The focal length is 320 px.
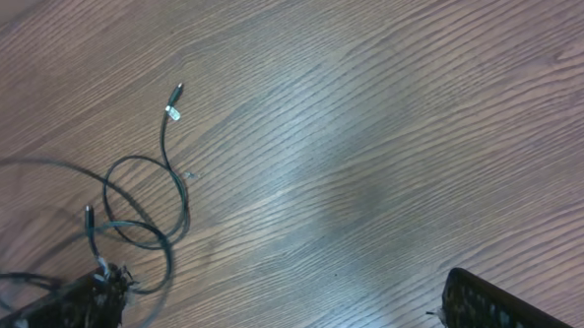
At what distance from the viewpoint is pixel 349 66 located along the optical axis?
39.3 cm

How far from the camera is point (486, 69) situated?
37.9 cm

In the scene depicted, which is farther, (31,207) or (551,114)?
(31,207)

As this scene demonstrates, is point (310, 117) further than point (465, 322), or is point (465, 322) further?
point (310, 117)

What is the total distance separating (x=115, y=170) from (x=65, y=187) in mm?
78

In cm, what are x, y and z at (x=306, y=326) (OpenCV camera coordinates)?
(1.9, 20.8, 40.5)

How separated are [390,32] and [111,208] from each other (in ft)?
1.398

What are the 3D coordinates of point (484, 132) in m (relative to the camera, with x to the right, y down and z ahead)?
(0.229, -0.038, 0.380)

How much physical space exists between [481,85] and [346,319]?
1.084 feet

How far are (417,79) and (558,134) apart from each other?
175 millimetres

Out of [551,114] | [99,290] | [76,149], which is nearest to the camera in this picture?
[99,290]

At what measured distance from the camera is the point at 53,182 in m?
0.434

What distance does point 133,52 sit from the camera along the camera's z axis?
0.420 metres

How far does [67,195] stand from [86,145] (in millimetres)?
75

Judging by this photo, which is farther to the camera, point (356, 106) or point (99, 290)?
point (356, 106)

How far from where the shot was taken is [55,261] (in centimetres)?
43.6

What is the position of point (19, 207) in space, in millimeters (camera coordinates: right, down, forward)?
(-382, 61, 440)

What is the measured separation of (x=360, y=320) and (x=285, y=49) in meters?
0.353

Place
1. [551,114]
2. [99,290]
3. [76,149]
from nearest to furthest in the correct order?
1. [99,290]
2. [551,114]
3. [76,149]

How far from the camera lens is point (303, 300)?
0.405 m

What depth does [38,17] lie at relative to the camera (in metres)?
0.432

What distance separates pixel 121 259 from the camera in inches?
16.80

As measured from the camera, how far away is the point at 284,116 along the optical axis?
0.402 m
